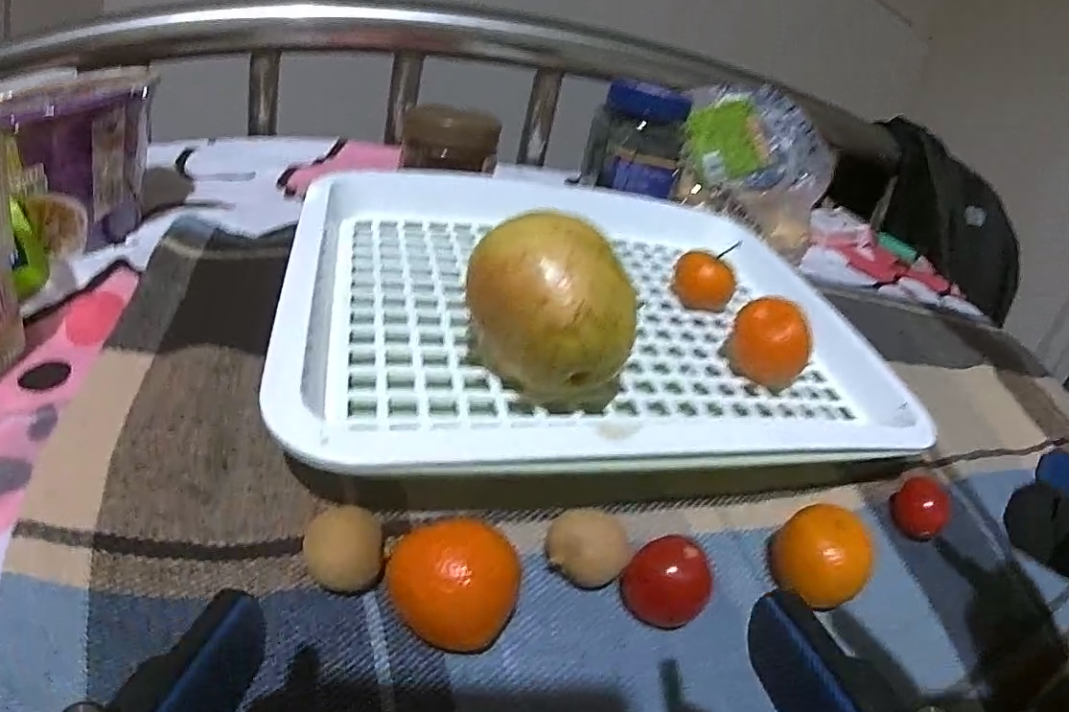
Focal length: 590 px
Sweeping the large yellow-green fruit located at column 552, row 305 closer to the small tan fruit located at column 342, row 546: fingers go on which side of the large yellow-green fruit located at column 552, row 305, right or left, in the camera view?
Right.

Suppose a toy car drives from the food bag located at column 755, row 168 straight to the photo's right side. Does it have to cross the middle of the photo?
No.

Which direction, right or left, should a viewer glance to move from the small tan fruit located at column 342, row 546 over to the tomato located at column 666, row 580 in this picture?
Right.

